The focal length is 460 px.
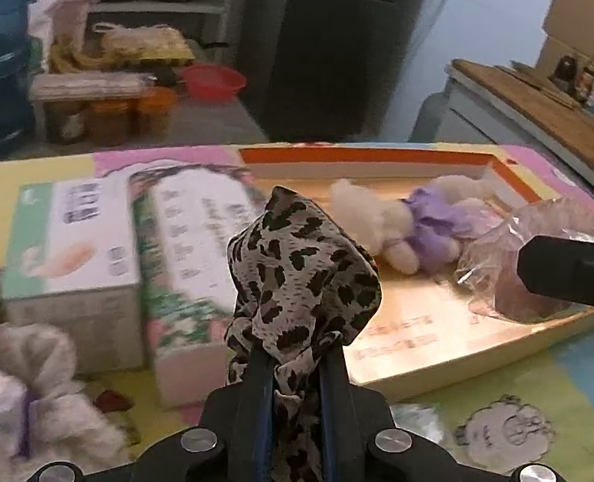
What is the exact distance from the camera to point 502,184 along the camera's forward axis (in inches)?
18.73

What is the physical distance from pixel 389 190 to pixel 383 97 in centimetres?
209.3

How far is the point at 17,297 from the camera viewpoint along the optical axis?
17.5 cm

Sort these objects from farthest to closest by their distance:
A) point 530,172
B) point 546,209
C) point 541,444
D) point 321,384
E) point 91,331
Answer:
point 530,172, point 541,444, point 91,331, point 546,209, point 321,384

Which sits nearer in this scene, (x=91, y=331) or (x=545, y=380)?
(x=91, y=331)

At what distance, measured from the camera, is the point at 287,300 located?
0.11 meters

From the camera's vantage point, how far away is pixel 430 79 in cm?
209.0

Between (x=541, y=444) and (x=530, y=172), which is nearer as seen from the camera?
(x=541, y=444)

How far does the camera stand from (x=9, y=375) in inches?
6.92

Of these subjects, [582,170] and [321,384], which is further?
[582,170]

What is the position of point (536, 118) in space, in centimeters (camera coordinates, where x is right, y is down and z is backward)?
(59.8, -30.4, -101.9)

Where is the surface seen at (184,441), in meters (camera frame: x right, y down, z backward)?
(-0.020, 0.035, -0.075)

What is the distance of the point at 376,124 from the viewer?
2.46 metres

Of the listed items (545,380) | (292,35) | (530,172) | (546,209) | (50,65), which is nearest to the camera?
(546,209)

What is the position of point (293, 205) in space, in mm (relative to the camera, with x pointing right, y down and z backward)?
(-1, -9, -123)

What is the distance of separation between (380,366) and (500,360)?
83mm

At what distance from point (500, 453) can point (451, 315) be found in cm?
10.7

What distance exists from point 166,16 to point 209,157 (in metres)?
1.81

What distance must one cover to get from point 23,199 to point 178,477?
0.702ft

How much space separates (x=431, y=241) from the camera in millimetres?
326

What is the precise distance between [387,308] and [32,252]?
219 millimetres

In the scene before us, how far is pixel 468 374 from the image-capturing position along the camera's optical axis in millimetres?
264

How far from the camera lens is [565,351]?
30.9 centimetres
